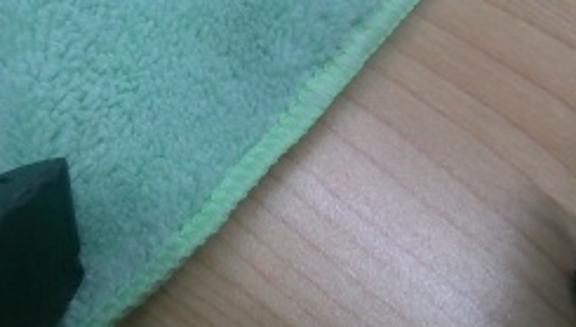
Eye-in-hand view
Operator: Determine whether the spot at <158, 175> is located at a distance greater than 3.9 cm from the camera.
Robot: yes
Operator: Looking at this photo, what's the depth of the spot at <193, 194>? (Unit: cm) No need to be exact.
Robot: 9 cm
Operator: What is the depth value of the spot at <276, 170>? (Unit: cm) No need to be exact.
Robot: 10 cm
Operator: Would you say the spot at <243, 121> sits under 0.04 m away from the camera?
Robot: no
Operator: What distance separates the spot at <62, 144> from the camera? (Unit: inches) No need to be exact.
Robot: 4 in
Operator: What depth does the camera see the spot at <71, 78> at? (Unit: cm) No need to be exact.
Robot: 10 cm
